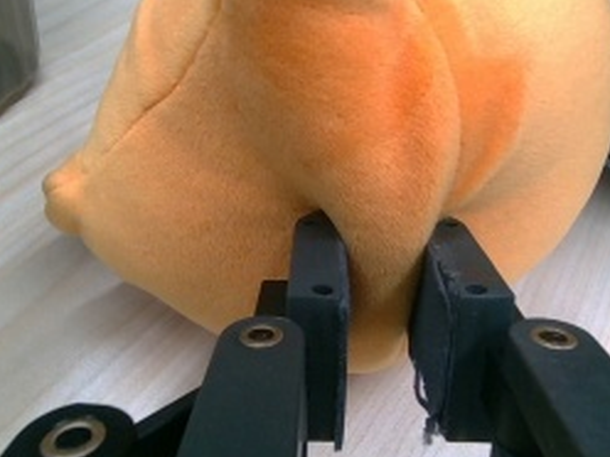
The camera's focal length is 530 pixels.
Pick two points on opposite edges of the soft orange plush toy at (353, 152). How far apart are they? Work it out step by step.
Actual span ≈ 12.6 cm
Edge pixels: (79, 152), (606, 152)
Apparent span = 606 − 79 = 527 px
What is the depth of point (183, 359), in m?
0.151
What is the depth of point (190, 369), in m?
0.150
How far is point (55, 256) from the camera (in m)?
0.164
